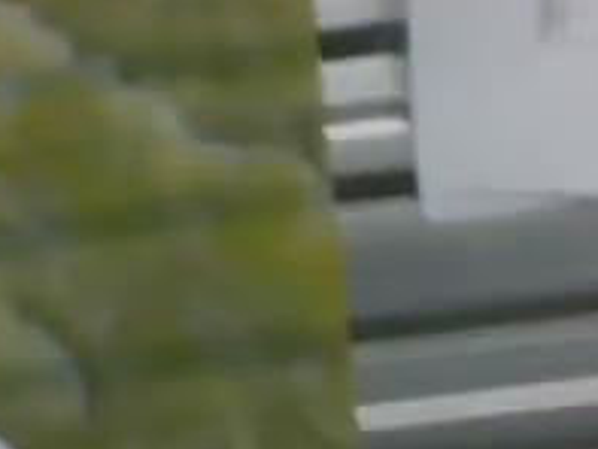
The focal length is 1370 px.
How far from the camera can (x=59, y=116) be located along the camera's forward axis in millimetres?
353

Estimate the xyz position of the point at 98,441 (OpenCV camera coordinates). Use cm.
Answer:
(-5.3, 5.8, 36.2)

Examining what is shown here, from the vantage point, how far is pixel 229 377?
1.204ft

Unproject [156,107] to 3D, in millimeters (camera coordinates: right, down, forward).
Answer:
(-37, -31, 358)

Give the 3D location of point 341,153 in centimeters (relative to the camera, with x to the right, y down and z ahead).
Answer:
(1.1, -1.9, 36.9)

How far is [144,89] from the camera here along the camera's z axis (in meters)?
0.357

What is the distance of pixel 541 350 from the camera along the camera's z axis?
38.4 cm

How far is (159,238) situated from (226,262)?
0.062 feet

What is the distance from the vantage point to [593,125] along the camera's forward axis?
378mm

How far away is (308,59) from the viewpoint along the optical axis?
1.193 feet

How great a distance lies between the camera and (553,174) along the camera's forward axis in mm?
378

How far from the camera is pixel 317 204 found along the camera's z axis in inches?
14.46

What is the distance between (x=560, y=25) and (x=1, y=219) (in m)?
0.155

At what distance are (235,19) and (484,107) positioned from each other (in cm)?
7.0

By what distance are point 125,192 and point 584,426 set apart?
0.139 meters

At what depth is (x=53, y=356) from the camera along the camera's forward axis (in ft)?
1.174

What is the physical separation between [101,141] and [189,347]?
60mm
